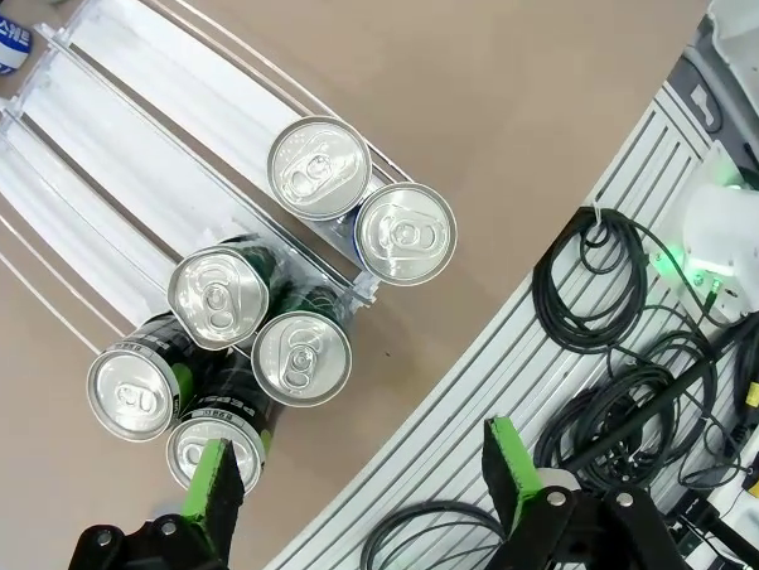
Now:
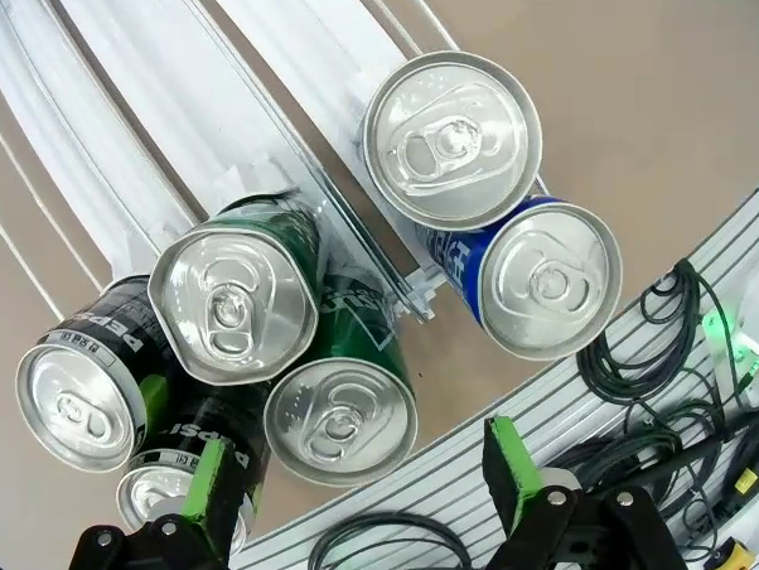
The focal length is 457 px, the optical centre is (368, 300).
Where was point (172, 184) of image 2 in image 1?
[168, 255]
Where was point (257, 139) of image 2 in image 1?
[221, 207]
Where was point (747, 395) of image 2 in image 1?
[720, 312]
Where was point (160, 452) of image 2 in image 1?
[192, 412]
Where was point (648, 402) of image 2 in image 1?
[624, 345]
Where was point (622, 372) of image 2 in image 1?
[588, 325]
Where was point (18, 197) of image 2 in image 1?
[51, 292]
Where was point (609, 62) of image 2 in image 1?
[466, 73]
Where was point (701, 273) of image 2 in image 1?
[634, 218]
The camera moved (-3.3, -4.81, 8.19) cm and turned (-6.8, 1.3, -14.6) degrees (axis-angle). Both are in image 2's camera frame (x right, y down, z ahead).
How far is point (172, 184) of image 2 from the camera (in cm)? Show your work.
In image 1: (168, 255)
Lens distortion: too large to triangulate
Estimated depth: about 24.9 cm
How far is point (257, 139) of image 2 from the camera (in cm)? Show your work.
In image 1: (221, 207)
Lens distortion: too large to triangulate
Estimated depth: about 24.2 cm
